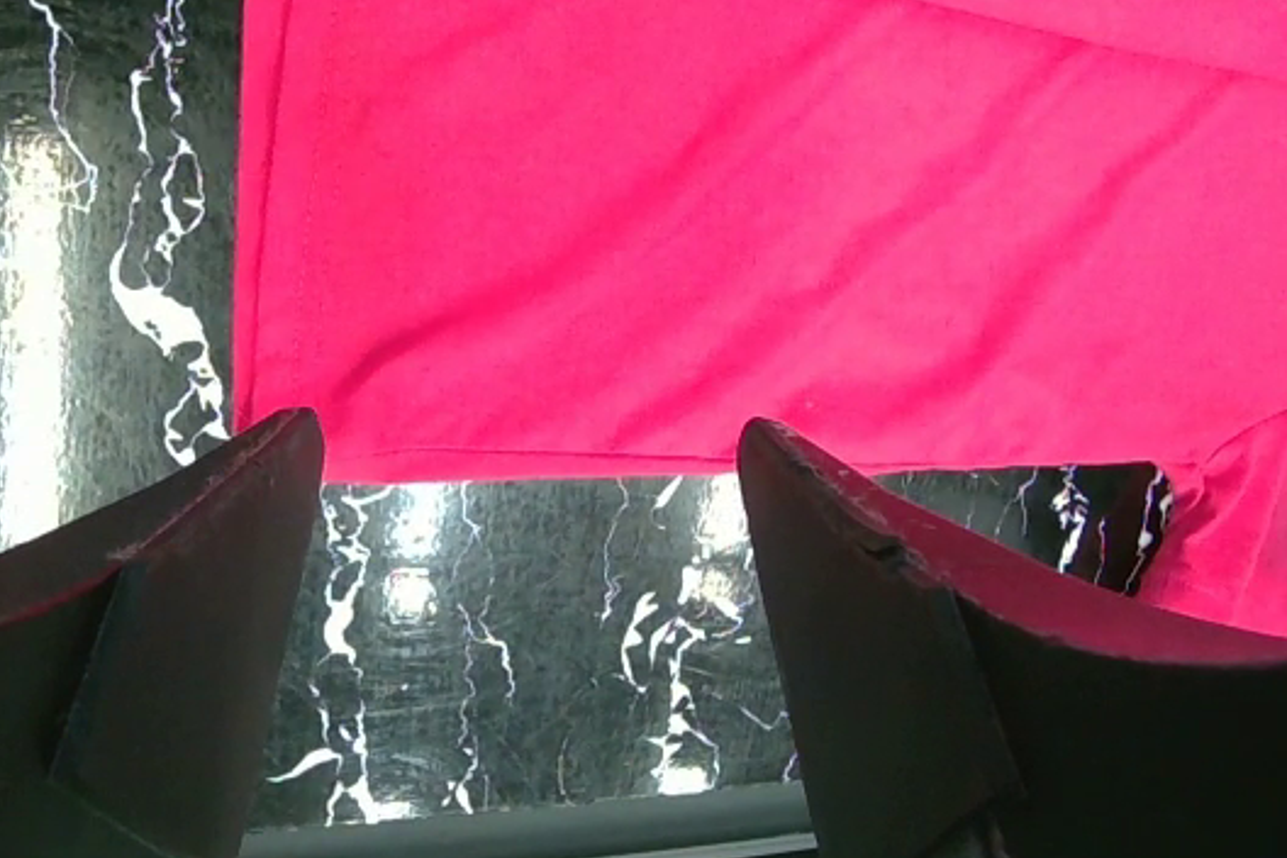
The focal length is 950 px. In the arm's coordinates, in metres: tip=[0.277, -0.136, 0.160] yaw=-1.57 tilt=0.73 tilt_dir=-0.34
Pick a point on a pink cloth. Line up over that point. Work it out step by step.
Pink cloth: at (837, 79)
Going straight down, the gripper lands at: (390, 294)
Error right in the image ≈ 0.146 m
Error up in the image ≈ 0.068 m
Image right, in the arm's axes = (cos(yaw), sin(yaw)) = (cos(-1.57), sin(-1.57)) = (0.001, -1.000)
Image up, in the arm's axes = (-sin(yaw), cos(yaw)) = (1.000, 0.001)
Move = error right × image right + error up × image up = 0.146 × (0.001, -1.000) + 0.068 × (1.000, 0.001) = (0.068, -0.146) m
Goal = tip + move = (0.277, -0.136) + (0.068, -0.146) = (0.345, -0.282) m
Length of the move = √(0.068² + (-0.146)²) = 0.161 m
Lined up before moving (within 0.02 m)? 0.161 ≥ 0.02, so no
